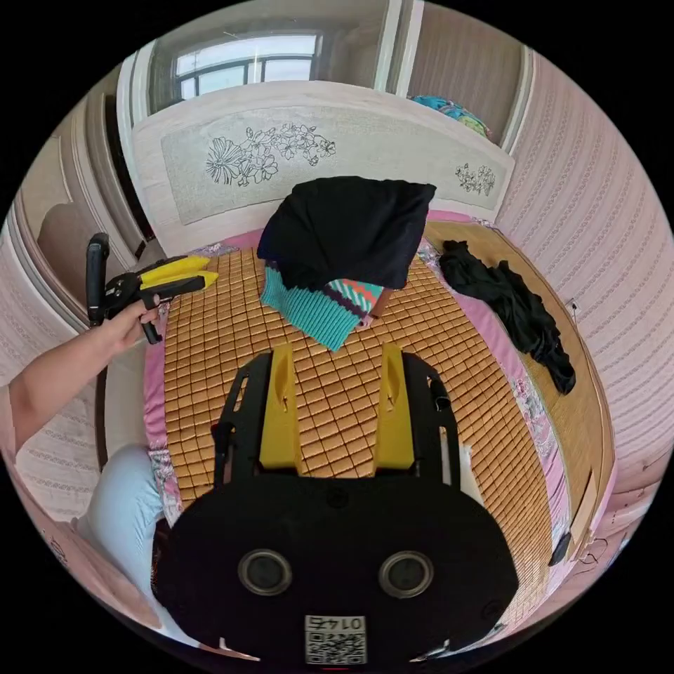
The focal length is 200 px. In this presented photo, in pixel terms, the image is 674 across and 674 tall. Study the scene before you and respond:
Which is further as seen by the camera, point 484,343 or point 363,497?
point 484,343

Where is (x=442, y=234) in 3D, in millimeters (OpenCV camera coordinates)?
(494, -507, 757)

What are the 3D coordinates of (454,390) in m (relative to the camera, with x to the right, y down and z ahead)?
(0.286, 0.114, 0.419)

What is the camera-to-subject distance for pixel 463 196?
85.0cm

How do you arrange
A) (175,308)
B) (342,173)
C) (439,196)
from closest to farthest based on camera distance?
(175,308) < (342,173) < (439,196)

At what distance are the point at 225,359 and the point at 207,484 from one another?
275 millimetres

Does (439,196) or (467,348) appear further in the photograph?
(439,196)

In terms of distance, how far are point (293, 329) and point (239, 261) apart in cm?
33.5

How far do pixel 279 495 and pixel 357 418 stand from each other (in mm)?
354

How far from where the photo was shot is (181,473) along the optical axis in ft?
0.907

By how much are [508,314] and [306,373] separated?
69.1cm

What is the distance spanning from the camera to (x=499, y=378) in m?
0.446

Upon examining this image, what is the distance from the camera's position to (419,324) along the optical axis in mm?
502

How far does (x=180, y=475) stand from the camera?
0.898 ft

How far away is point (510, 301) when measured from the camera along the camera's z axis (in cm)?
54.8

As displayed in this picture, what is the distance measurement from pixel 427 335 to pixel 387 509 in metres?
0.503

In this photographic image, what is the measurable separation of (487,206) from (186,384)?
186.0 cm

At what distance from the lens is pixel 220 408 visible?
1.162ft

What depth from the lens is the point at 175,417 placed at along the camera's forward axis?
1.089ft

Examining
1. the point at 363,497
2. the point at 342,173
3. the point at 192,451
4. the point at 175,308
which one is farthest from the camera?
the point at 342,173

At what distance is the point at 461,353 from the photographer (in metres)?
0.470

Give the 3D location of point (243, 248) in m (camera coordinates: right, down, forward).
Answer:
(-0.326, -0.330, 0.598)
